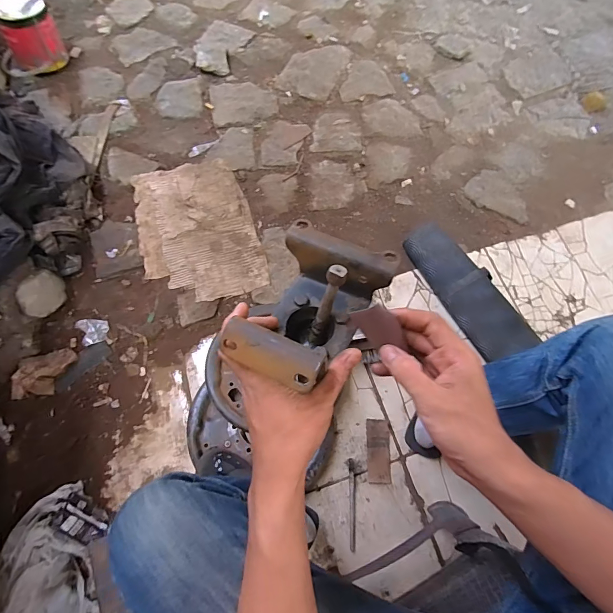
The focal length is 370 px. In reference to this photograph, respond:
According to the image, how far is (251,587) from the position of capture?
10.74 inches

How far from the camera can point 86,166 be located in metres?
1.033

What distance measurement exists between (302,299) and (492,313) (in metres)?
0.643

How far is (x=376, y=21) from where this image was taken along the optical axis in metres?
1.310

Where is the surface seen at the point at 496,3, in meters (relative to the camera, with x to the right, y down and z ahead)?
(0.681, -1.091, 1.339)

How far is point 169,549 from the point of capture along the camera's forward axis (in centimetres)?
30.1

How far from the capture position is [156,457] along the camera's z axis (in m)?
0.807

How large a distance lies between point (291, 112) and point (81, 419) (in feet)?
3.334

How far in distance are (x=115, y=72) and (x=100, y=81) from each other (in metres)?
0.055

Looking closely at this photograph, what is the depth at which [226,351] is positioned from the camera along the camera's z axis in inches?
11.61

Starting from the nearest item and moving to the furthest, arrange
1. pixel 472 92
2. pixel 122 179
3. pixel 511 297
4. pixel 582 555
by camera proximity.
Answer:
pixel 582 555, pixel 511 297, pixel 122 179, pixel 472 92

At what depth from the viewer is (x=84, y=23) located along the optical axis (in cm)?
129.6

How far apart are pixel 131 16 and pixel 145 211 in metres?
0.827

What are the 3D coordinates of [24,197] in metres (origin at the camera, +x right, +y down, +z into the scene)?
(-0.650, -0.252, 0.859)

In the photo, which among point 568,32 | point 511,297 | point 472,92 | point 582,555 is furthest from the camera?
point 568,32

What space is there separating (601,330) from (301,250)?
0.377m

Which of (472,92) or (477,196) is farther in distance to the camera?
(472,92)

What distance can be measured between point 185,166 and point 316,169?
37.4cm

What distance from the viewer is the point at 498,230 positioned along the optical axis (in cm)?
100.2

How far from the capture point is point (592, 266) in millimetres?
965

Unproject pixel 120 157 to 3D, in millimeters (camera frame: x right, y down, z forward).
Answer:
(-534, -426, 1069)

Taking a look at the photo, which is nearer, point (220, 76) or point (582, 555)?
point (582, 555)

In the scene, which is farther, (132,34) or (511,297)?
(132,34)
